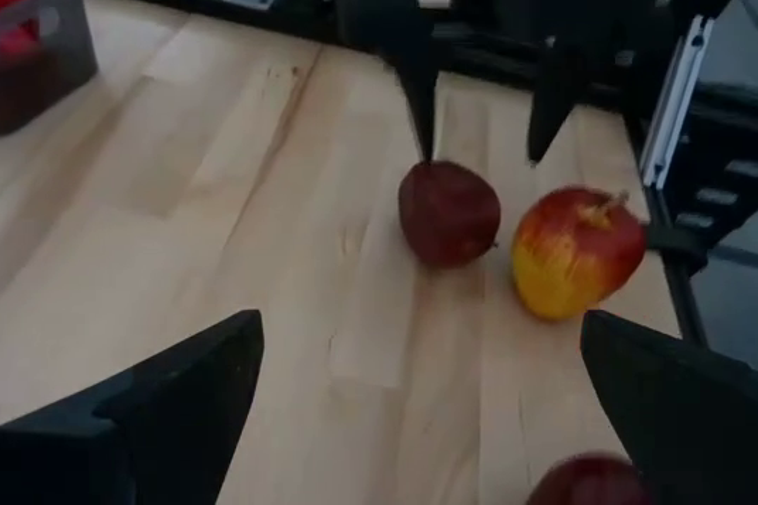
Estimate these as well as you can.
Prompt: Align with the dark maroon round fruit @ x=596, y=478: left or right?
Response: Pretty sure it's right.

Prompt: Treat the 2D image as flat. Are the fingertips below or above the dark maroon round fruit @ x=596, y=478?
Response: In the 2D image, the fingertips are above the dark maroon round fruit @ x=596, y=478.

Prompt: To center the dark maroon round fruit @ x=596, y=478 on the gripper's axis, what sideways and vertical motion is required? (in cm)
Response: Move the gripper 7.7 centimetres to the right and 9.8 centimetres down.

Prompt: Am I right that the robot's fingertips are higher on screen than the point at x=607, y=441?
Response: Yes.

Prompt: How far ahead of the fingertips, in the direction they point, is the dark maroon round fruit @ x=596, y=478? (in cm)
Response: About 5.1 centimetres along the axis.

